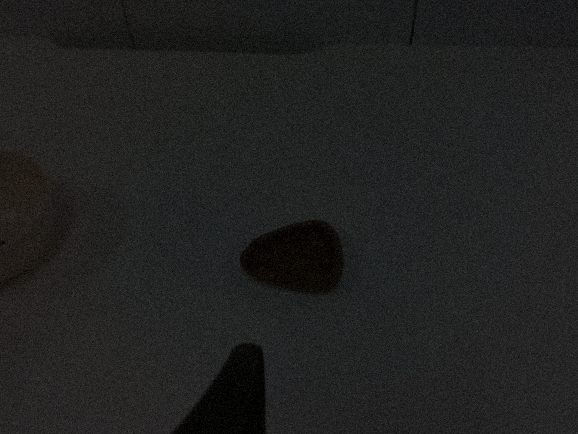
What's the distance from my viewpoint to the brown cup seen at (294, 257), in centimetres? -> 51.3
